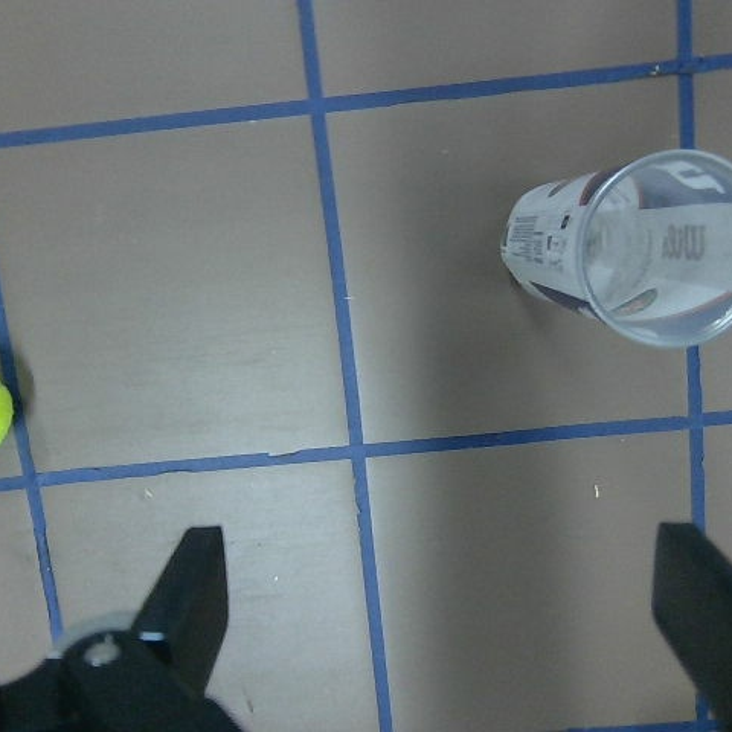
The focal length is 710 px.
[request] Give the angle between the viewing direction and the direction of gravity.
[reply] 10 deg
